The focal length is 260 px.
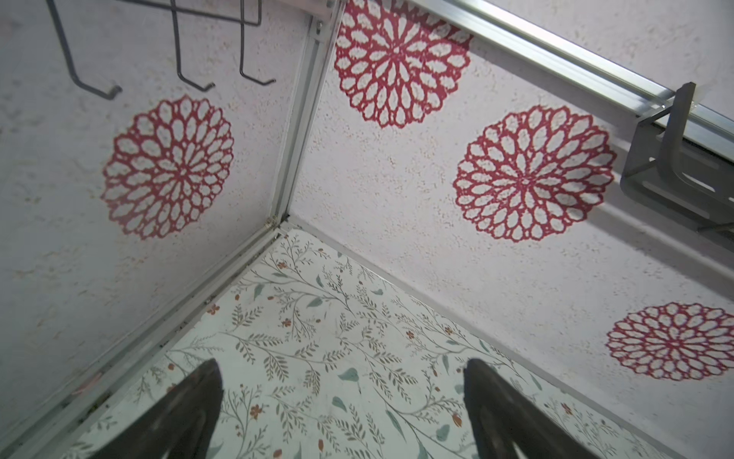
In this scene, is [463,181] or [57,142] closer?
[57,142]

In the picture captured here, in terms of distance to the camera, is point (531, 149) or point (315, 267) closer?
point (531, 149)

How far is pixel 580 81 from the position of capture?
0.308 m

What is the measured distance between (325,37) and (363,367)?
18.64 inches

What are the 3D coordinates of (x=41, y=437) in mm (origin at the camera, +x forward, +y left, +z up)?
(238, 283, -184)

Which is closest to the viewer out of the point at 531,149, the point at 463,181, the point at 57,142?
the point at 57,142

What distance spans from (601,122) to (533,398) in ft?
1.413

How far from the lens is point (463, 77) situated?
1.238 ft

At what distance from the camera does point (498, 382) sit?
76 millimetres

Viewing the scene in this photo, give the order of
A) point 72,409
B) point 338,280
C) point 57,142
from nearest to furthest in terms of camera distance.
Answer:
point 57,142, point 72,409, point 338,280

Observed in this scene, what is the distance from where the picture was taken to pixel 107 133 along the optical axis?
217 millimetres

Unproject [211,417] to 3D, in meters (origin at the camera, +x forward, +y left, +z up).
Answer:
(0.088, 0.045, -0.061)

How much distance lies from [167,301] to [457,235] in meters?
0.502

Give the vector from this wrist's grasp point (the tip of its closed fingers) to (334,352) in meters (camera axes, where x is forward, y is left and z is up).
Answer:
(0.292, 0.016, -0.125)

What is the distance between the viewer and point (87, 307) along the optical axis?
275 millimetres

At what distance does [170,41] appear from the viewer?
0.226 metres

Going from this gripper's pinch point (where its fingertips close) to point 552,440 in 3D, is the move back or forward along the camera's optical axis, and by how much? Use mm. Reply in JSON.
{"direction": "back", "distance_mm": 36}

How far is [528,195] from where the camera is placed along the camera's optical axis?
41.6 centimetres

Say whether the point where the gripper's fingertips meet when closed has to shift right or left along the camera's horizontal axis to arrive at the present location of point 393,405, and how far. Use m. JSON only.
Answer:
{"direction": "right", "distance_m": 0.070}

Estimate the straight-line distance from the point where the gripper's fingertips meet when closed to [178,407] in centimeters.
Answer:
5.1

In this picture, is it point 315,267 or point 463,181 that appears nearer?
point 463,181

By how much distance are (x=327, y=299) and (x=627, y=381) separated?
601 millimetres

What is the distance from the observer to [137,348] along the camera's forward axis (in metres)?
0.336

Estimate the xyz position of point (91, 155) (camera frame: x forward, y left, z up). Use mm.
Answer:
(214, 212, 56)

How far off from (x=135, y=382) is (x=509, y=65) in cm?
59.0

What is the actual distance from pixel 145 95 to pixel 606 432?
822 mm

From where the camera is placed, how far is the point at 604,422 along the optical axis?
1.556 feet
